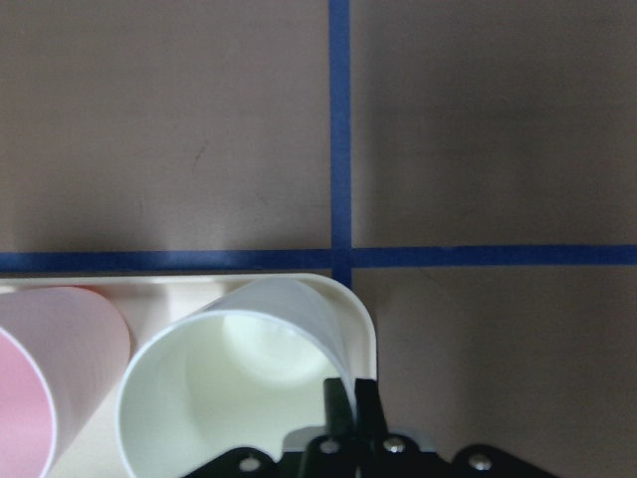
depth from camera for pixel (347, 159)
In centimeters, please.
Roughly 22.5cm

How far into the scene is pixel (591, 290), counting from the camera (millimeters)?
Roughly 229mm

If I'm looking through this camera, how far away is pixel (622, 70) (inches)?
Roughly 8.6in

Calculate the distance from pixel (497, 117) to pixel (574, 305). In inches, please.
Roughly 4.0in

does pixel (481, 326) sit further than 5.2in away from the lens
Yes

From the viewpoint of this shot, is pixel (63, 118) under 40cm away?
Yes

